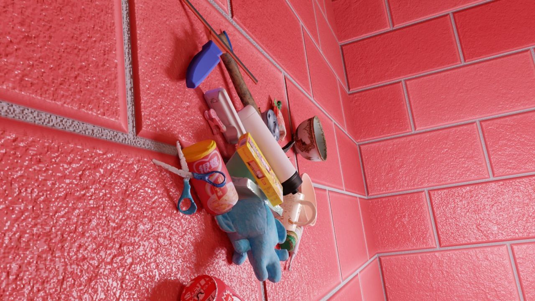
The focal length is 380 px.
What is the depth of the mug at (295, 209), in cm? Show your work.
Edges: (291, 194), (291, 230)
Real size parallel to the image plane ≈ 9.5 cm
Apparent size = 230 - 194 = 36 px
Distance = focal length × real size / apparent size = 380 × 9.5 / 36 = 100.3 cm
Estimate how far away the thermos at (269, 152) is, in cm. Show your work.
Edges: (245, 106), (296, 192)
Real size parallel to the image plane ≈ 23.4 cm
Apparent size = √((296 - 245)² + (192 - 106)²) = 100 px
Distance = focal length × real size / apparent size = 380 × 23.4 / 100 = 88.9 cm
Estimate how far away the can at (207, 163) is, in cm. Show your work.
Edges: (195, 143), (224, 213)
Real size parallel to the image plane ≈ 13.5 cm
Apparent size = √((224 - 195)² + (213 - 143)²) = 76 px
Distance = focal length × real size / apparent size = 380 × 13.5 / 76 = 67.5 cm
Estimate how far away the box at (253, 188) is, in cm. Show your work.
Edges: (232, 154), (281, 215)
Real size parallel to the image plane ≈ 17.2 cm
Apparent size = √((281 - 232)² + (215 - 154)²) = 78 px
Distance = focal length × real size / apparent size = 380 × 17.2 / 78 = 83.8 cm
